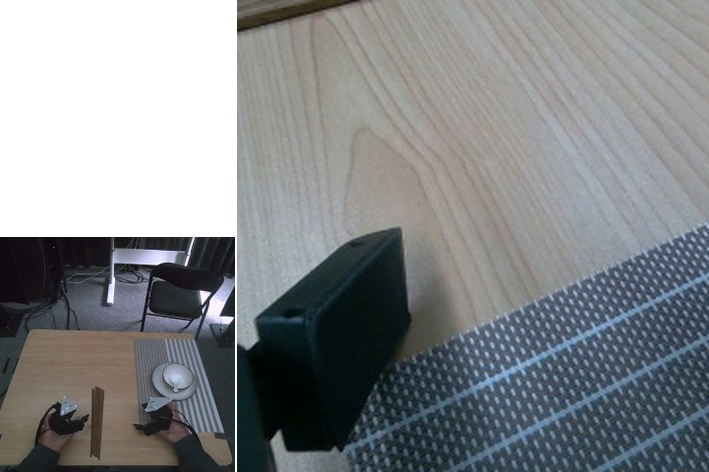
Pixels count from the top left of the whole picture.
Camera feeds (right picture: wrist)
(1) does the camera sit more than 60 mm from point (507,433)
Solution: Yep
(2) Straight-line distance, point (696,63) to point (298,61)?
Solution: About 133 mm, straight-line.
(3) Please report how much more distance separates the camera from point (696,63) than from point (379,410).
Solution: About 37 mm further away.
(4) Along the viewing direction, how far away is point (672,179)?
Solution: 114 mm from the camera.
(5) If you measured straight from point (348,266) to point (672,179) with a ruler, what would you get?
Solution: roughly 88 mm
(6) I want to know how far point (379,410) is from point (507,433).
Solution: Roughly 28 mm in a straight line.
